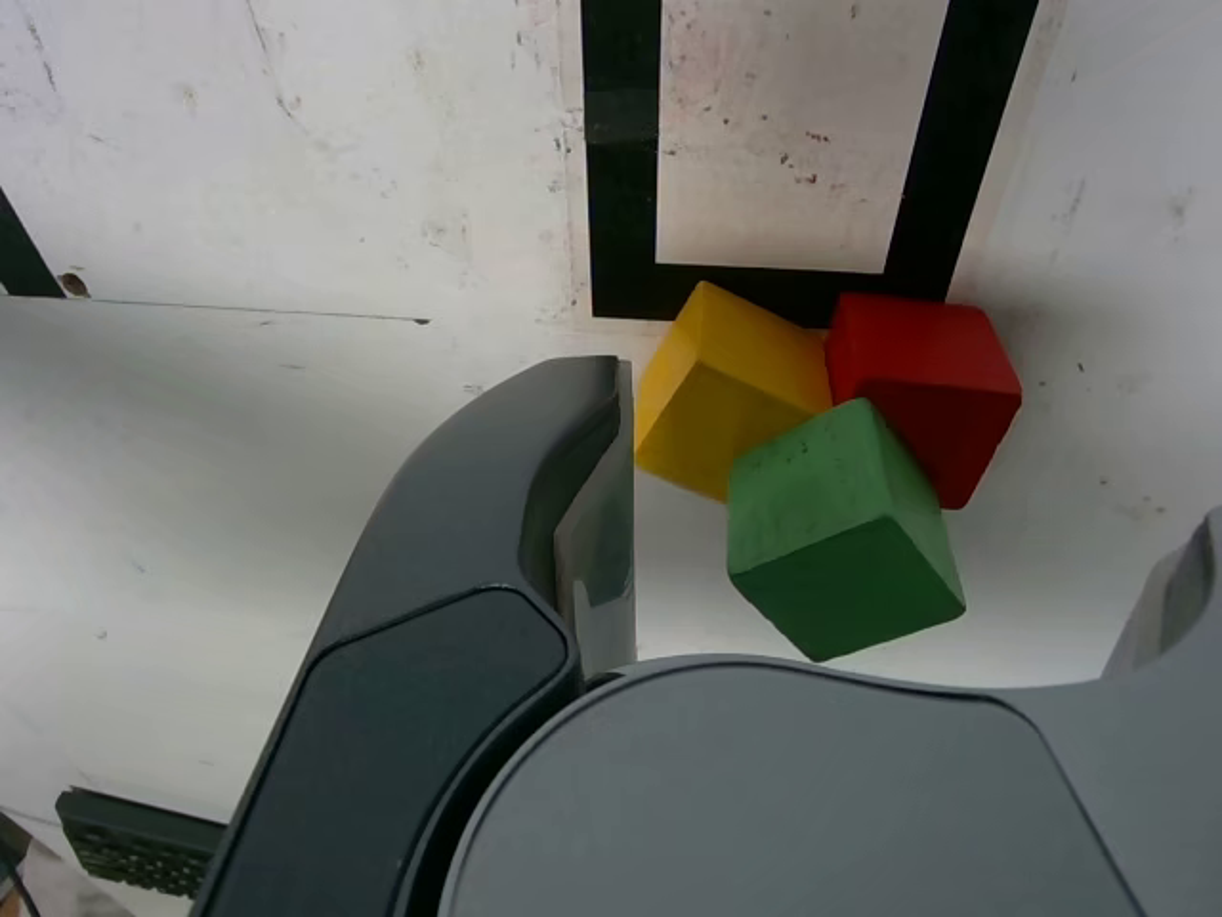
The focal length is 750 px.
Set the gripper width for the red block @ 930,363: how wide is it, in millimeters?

54 mm

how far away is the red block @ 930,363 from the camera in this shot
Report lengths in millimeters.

178 mm

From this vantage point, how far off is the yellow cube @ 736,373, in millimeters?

180 mm

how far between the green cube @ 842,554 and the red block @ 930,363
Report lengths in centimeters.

5.4 cm

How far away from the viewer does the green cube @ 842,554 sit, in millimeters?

159 mm

